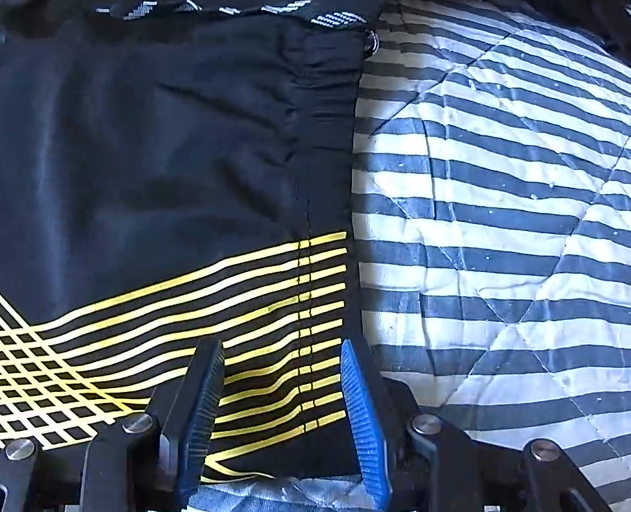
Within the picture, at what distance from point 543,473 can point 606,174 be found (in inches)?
6.72

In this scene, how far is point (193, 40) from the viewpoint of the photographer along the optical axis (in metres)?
0.176

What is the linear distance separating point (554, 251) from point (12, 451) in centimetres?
18.8

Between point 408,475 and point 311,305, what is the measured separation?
69mm

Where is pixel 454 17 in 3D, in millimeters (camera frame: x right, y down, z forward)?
(86, -141, 205)

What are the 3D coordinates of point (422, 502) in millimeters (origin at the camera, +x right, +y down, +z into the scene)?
(21, 47, 66)

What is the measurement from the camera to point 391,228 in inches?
5.87

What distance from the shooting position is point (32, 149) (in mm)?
147

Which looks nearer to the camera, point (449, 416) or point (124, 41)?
point (449, 416)

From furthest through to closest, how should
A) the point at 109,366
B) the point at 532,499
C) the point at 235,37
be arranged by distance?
the point at 235,37, the point at 109,366, the point at 532,499

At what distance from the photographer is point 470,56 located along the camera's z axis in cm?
19.2

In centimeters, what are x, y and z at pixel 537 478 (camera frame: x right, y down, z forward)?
(4.5, 4.4, 6.4)

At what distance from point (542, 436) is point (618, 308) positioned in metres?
0.068

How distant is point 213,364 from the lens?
101mm

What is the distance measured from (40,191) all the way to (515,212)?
0.641ft

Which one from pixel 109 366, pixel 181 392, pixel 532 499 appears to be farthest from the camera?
pixel 109 366

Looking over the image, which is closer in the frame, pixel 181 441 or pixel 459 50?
pixel 181 441

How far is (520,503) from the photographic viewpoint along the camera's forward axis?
0.066m

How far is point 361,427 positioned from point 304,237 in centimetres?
7.0

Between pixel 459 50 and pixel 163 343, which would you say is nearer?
pixel 163 343

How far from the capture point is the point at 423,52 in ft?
0.616

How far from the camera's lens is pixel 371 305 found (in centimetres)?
13.7

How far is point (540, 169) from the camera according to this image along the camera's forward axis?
0.165 m
